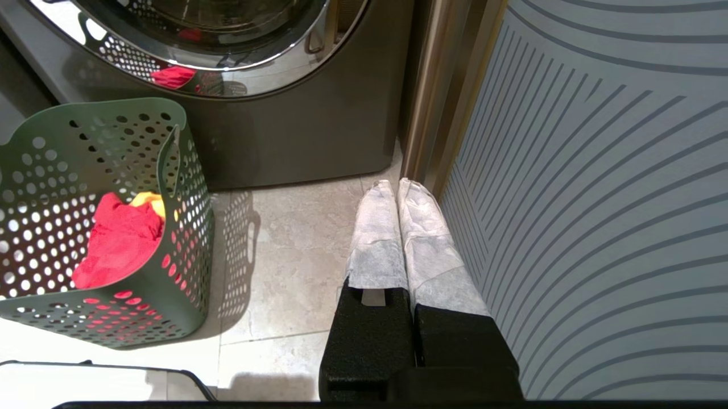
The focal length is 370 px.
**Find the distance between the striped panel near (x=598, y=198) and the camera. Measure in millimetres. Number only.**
212

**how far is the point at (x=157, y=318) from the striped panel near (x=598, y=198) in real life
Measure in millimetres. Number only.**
626

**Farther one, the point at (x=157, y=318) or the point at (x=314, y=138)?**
point at (x=314, y=138)

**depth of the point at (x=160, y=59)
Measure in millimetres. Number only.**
604

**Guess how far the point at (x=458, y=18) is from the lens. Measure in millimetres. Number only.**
227

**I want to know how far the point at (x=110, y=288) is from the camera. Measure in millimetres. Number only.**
448

